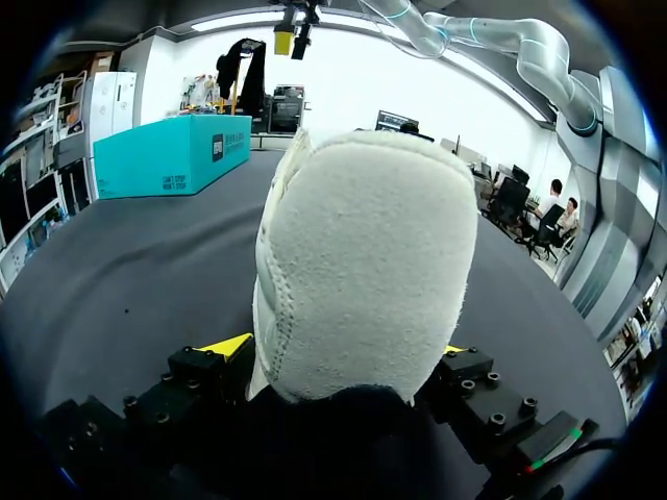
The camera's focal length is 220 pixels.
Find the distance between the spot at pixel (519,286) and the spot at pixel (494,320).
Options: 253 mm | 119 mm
119 mm
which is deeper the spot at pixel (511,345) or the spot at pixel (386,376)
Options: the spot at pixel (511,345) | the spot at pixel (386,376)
the spot at pixel (511,345)
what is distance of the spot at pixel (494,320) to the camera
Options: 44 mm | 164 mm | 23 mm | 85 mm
164 mm
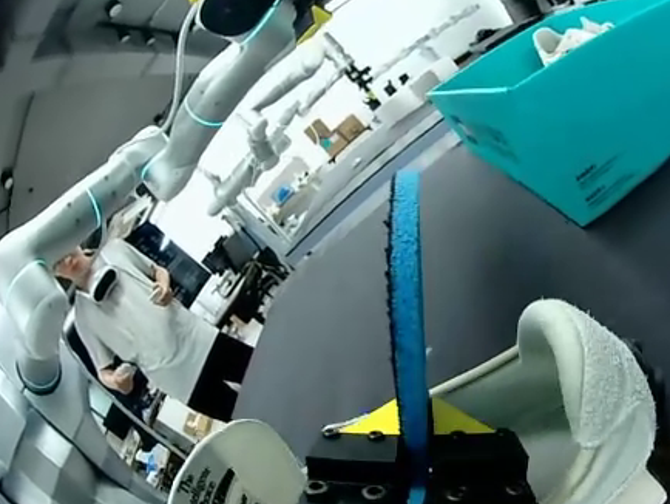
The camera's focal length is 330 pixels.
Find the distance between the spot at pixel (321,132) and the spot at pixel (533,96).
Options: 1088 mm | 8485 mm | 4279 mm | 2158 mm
4279 mm
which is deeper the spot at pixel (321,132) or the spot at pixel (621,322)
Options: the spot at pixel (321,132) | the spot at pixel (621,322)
the spot at pixel (321,132)
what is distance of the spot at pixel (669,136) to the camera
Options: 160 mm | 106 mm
160 mm
